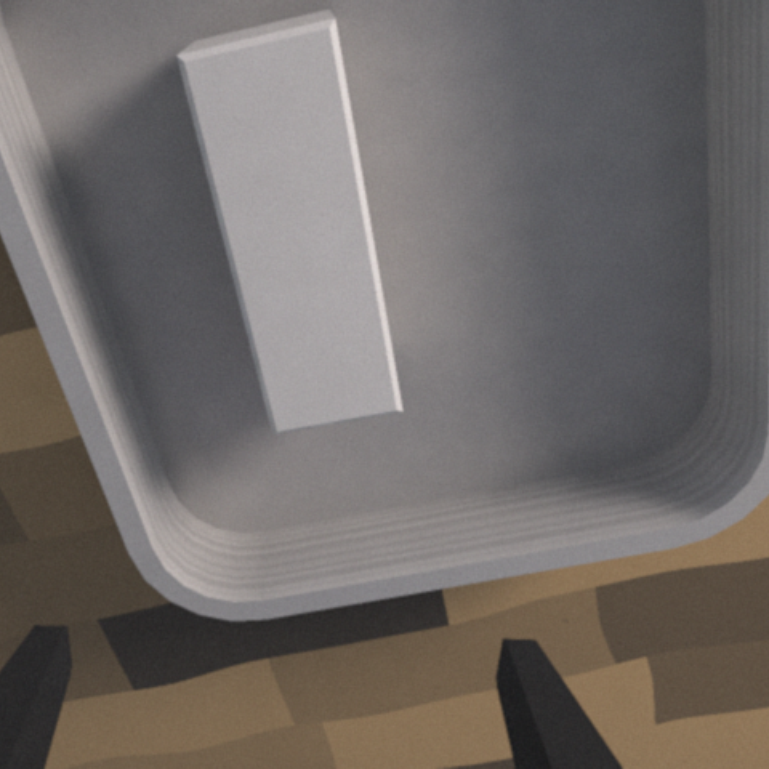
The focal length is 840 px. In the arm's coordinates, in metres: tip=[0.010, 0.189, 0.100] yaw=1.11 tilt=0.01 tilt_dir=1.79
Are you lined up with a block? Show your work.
Block: at (293, 218)
Where the gripper would land: (288, 381)
Gap right in the picture ≈ 0.000 m
Gap up in the picture ≈ 0.052 m
Picture right, in the arm's axes = (cos(yaw), sin(yaw)) = (cos(1.11), sin(1.11)) = (0.445, 0.896)
Picture up, in the arm's axes = (-sin(yaw), cos(yaw)) = (-0.896, 0.445)
Move = gap right × picture right + gap up × picture up = 0.000 × (0.445, 0.896) + 0.052 × (-0.896, 0.445) = (-0.047, 0.023) m
Target = tip + move = (0.010, 0.189) + (-0.047, 0.023) = (-0.037, 0.212) m
Distance to move = √((-0.047)² + 0.023²) = 0.052 m
Lined up (within 0.02 m)? 0.052 ≥ 0.02, so no
